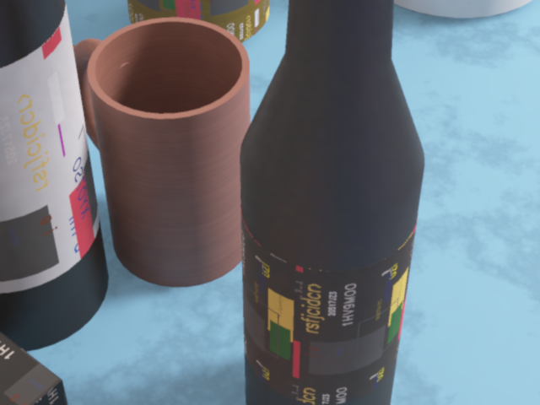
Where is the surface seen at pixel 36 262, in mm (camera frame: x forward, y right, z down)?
(432, -93, 24)

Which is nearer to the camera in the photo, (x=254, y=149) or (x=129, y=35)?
(x=254, y=149)

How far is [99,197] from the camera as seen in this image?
0.533 meters

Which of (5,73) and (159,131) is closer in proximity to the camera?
(5,73)

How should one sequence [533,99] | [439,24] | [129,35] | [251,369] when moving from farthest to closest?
[439,24] → [533,99] → [129,35] → [251,369]

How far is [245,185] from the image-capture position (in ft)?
1.138

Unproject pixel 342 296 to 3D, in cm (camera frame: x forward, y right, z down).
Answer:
(35.8, 2.4, 3.1)

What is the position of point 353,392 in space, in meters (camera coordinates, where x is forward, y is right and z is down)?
(0.400, 0.031, 0.070)

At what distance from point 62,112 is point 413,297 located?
183 millimetres

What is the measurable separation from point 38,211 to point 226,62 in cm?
10.8

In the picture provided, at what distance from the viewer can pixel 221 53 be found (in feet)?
1.533

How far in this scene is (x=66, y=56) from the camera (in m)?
0.393

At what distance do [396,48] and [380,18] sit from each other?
1.052ft

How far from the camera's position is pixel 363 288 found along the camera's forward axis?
35.7 centimetres

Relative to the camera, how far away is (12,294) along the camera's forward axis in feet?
1.444

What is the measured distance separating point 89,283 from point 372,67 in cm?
20.2

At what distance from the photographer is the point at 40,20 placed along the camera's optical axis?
0.367 m

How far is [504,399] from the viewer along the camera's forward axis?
45.1cm

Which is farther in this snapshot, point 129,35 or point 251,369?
point 129,35

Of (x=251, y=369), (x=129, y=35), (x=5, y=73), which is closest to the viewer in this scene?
(x=5, y=73)

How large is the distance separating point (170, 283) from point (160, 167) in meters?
0.072

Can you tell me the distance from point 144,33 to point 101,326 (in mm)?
129

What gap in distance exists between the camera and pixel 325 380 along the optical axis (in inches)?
15.39
